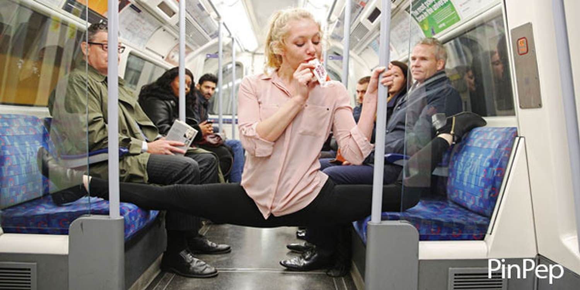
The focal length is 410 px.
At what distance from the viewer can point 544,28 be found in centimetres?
174

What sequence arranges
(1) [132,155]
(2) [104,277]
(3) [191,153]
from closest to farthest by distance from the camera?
(2) [104,277], (1) [132,155], (3) [191,153]

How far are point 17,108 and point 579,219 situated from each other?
2460 mm

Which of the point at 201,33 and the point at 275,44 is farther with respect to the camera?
the point at 201,33

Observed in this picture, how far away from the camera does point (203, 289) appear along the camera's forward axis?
2.19 metres

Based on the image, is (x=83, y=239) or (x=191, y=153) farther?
(x=191, y=153)

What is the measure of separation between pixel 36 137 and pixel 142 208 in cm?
62

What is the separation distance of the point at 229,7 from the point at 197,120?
6.48 ft

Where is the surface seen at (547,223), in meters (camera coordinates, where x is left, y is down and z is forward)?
(-1.12, 0.34, 1.78)

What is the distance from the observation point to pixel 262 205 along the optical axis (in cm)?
179

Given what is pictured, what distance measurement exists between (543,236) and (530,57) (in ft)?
2.58

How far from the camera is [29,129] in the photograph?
204 centimetres

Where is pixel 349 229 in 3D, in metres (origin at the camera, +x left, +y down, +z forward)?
(-0.38, 0.54, 2.62)

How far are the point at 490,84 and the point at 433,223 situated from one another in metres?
0.74

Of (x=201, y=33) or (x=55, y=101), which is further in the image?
(x=201, y=33)

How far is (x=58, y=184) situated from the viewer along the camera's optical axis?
1.98 meters

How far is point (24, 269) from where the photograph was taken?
5.94ft

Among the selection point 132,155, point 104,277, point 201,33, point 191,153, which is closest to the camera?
point 104,277

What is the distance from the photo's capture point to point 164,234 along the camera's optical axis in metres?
2.68

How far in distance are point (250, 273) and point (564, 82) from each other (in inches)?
73.1

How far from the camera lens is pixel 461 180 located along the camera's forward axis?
1958 mm

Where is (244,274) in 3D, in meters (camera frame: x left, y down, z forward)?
(0.27, 0.76, 2.43)

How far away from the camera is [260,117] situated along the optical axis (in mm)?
1811
